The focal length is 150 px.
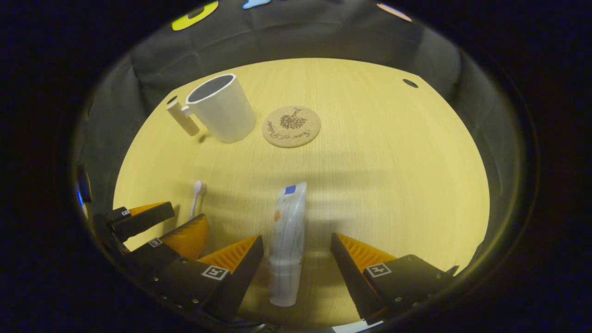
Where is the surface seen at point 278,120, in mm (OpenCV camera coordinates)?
(-29, -95, 231)

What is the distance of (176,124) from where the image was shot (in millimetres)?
286

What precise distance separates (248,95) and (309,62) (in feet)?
0.876

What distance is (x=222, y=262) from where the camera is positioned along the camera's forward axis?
8.0 centimetres

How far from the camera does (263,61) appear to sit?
1.395 ft

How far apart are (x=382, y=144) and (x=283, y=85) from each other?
26.5 cm

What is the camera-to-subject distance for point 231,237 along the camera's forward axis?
0.156 meters

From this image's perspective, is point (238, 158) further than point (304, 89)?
No

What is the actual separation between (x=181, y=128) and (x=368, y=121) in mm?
404

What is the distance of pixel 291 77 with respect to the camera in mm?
316

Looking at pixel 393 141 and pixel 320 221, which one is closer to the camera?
pixel 320 221

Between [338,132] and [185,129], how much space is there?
0.245 meters

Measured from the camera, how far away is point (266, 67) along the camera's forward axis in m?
0.378

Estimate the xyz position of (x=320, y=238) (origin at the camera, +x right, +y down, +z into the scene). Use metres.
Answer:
(0.026, 0.084, 0.147)

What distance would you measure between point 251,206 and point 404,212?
0.193 meters

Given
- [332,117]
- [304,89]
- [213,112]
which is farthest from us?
[304,89]

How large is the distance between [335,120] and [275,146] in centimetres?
10.9

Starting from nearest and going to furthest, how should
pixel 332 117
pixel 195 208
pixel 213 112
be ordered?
1. pixel 213 112
2. pixel 195 208
3. pixel 332 117

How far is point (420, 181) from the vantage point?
0.157 meters

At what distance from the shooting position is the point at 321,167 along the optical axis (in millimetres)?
187

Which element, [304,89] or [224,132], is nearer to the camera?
[224,132]

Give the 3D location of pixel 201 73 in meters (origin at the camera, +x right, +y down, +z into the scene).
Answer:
(-0.445, -0.520, 0.443)

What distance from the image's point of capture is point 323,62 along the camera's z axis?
35.9cm
